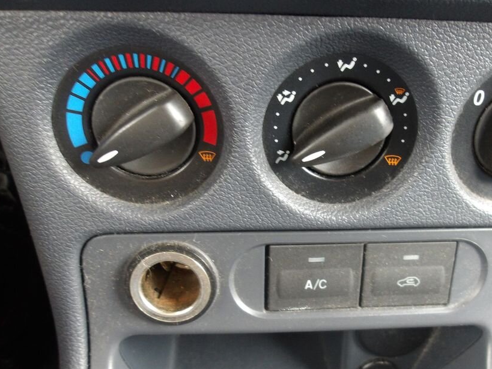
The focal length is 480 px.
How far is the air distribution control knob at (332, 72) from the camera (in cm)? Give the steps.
Edges: (262, 128), (417, 128)
Actual span: about 5.3 cm
Span in pixels = 417 - 262 = 155 px
Depth = focal length * actual span / span in pixels = 480 * 5.3 / 155 = 16.4 cm
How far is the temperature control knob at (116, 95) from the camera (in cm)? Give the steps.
Edges: (52, 126), (222, 126)
Actual span: about 5.5 cm
Span in pixels = 222 - 52 = 170 px
Depth = focal length * actual span / span in pixels = 480 * 5.5 / 170 = 15.5 cm
